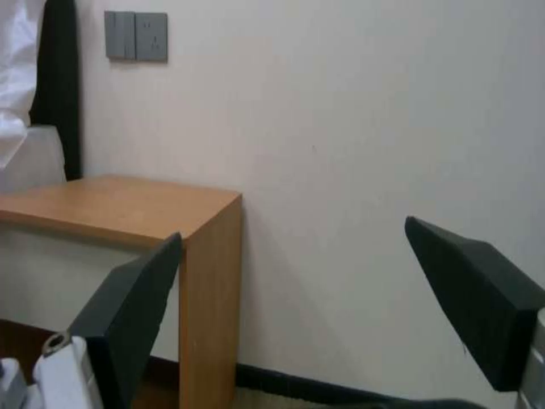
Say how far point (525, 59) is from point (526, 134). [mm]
123 mm
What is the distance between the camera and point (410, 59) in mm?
634 mm
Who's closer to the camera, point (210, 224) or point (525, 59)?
point (210, 224)
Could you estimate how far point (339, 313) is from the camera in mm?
760 mm
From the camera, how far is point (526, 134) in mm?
619 mm
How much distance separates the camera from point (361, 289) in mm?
738 mm
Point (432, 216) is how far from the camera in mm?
678 mm
